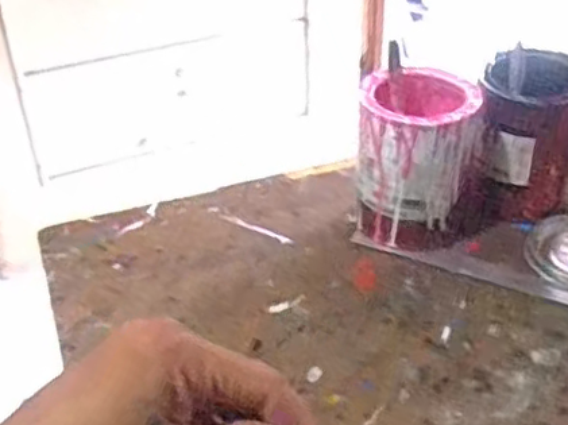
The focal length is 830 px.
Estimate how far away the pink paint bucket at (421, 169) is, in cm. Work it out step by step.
Endpoints: (420, 67), (420, 249)
Physical span: about 17.2 cm
Span in pixels = 249 - 67 = 182 px
Depth = focal length * physical span / span in pixels = 830 * 17.2 / 182 = 78.4 cm
